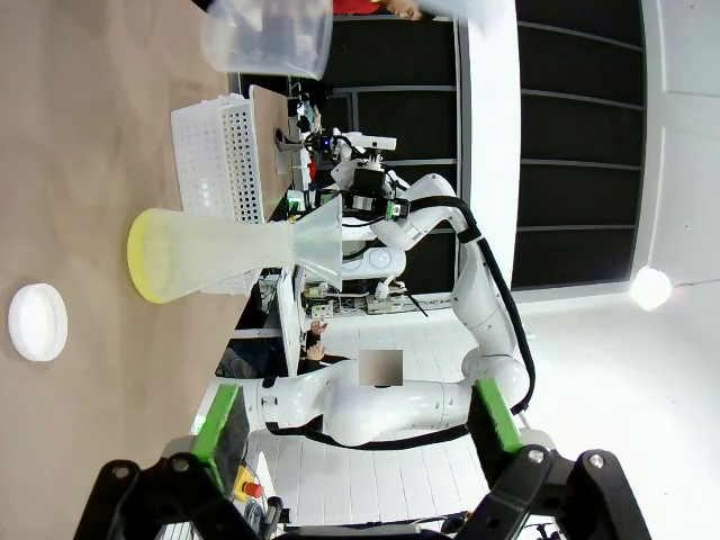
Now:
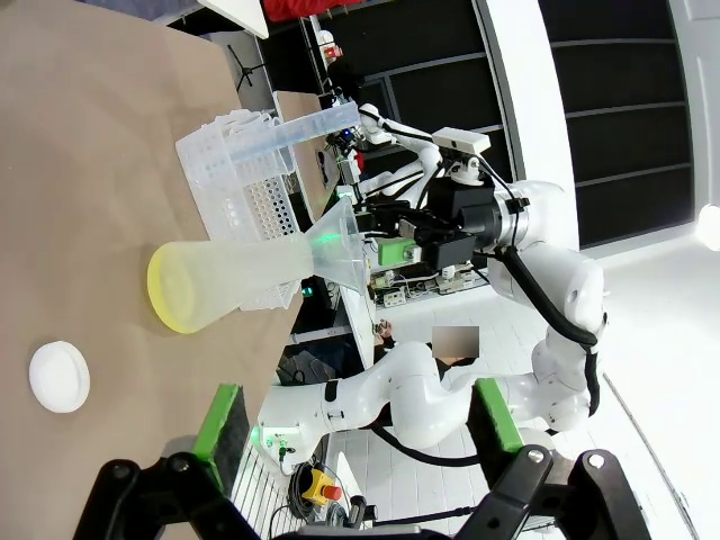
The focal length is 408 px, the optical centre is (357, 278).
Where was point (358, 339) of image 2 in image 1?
[286, 343]
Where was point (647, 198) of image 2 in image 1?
[586, 252]
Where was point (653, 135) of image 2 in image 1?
[602, 193]
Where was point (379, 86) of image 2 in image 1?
[345, 100]
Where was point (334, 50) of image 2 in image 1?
[311, 55]
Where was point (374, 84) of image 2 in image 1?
[340, 98]
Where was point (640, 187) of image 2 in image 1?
[581, 240]
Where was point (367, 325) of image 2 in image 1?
[296, 331]
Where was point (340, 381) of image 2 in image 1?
[277, 379]
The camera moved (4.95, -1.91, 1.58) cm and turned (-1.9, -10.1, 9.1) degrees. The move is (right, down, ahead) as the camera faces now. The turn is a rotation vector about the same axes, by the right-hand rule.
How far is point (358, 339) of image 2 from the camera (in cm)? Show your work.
Same point in image 1: (286, 343)
Lens distortion: small
With the camera's turn undone = (286, 343) rotated by (1.9, 10.1, -9.1) degrees = (368, 333)
Disparity in x = 368 - 358 = 10 px
Pixels from centre = 368 - 357 = 11 px
Depth = (focal length × move right - pixels from centre × move ahead) / disparity = (408 × 4.95 - 11 × 1.58) / 10 = (2019.6 - 17.38) / 10 = 2002.22 / 10 = 200.2 cm
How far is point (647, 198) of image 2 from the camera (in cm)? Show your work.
Same point in image 1: (586, 252)
Lens distortion: too large to triangulate
Depth by eye ≈ 426.6 cm
